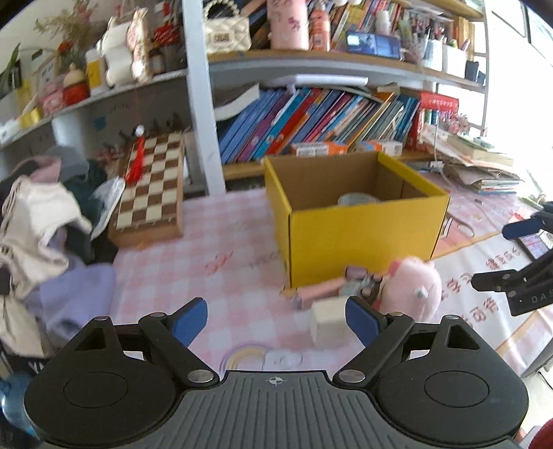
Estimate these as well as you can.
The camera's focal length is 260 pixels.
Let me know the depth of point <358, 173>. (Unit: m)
It's 0.487 m away.
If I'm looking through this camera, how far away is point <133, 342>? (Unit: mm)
Point <133, 342> sits about 80 mm away.
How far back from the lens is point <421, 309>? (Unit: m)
0.229 m, roughly.
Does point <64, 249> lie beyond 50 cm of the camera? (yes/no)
no
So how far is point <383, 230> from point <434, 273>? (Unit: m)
0.086 m
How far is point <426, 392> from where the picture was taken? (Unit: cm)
The depth is 4.8 cm.
